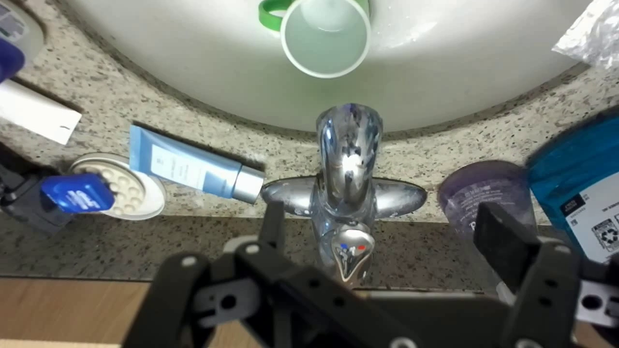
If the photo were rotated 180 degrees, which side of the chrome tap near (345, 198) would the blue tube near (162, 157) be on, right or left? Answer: right
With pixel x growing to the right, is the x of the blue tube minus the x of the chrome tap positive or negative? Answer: negative
